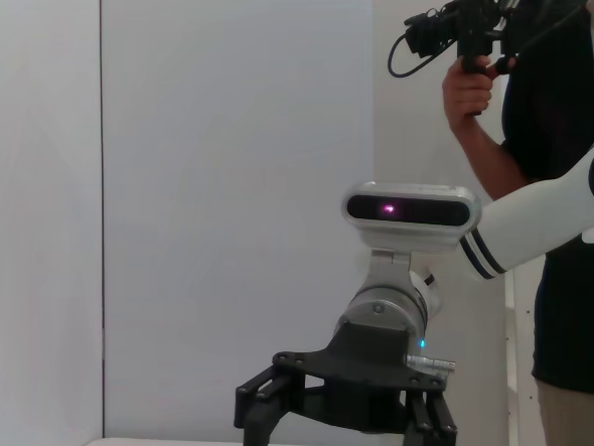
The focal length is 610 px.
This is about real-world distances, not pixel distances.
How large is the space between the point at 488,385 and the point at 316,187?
3.655ft

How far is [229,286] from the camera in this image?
835 mm

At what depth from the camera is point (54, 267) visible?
0.732 metres

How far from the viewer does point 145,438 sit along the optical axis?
83.8 centimetres

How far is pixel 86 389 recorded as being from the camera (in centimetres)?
80.4

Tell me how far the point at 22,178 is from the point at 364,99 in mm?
445

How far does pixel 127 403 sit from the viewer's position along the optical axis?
844 mm

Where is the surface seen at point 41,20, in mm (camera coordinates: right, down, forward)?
(-298, -237, 714)

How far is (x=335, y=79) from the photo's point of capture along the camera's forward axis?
2.741 feet

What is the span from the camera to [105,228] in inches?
33.55

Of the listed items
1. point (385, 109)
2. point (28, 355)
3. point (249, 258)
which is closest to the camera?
point (28, 355)

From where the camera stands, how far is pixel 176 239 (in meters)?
0.843

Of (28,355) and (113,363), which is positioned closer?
(28,355)

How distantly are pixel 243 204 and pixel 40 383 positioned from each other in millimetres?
331

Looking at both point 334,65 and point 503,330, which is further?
point 503,330

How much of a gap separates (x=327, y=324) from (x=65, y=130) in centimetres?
41.9

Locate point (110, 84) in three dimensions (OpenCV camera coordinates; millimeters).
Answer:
(-262, -195, 856)
